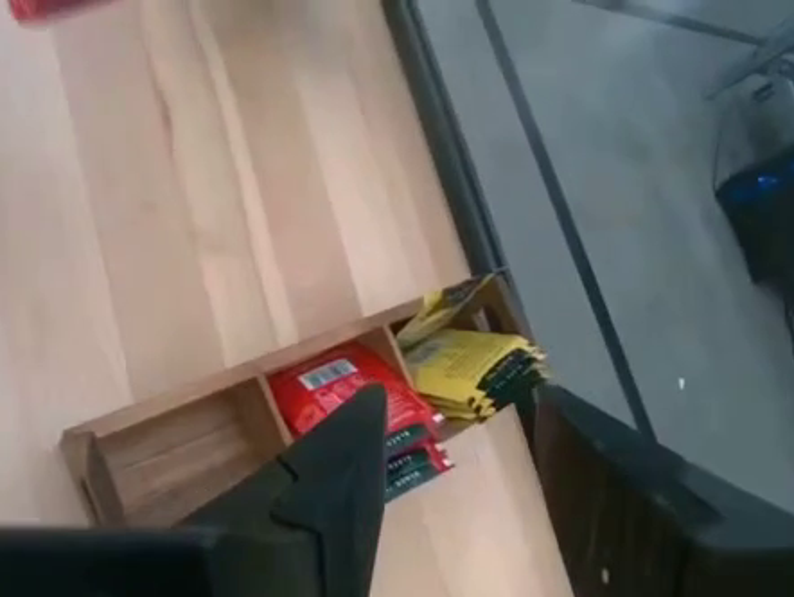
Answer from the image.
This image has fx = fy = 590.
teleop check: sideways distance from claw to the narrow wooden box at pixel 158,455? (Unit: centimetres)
left 13.2
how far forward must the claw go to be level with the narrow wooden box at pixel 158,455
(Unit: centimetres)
14.0
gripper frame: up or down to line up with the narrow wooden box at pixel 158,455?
down
